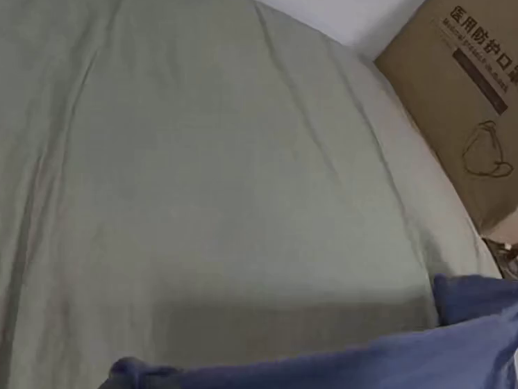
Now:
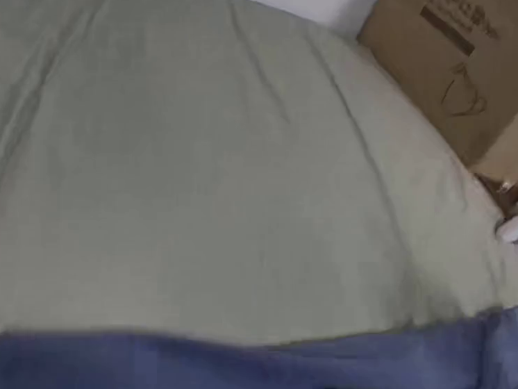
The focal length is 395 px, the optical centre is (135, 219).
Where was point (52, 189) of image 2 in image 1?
[95, 346]
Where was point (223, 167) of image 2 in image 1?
[293, 280]
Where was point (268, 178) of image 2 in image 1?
[336, 289]
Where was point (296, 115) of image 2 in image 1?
[349, 185]
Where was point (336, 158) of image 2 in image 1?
[389, 245]
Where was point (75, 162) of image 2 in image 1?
[121, 291]
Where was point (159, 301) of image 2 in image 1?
out of view
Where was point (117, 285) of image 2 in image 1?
out of view
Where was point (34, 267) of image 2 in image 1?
out of view
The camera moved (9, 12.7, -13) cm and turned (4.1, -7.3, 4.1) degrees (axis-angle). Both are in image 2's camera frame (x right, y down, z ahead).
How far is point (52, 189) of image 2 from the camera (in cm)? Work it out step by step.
In image 1: (95, 346)
Lens distortion: small
Without the rotation = (95, 346) rotated by (-4.1, 7.3, -4.1) degrees = (155, 378)
Disparity in y = 378 - 189 = 189 px
Pixels from centre = 378 - 219 = 159 px
Depth = (focal length * move down - pixels from centre * move ahead) / disparity = (395 * 12.7 - 159 * (-13)) / 189 = (5016.5 - (-2067)) / 189 = 7083.5 / 189 = 37.5 cm
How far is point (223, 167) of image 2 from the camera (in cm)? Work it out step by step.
In image 1: (293, 280)
Lens distortion: too large to triangulate
Estimated depth ≈ 44.5 cm
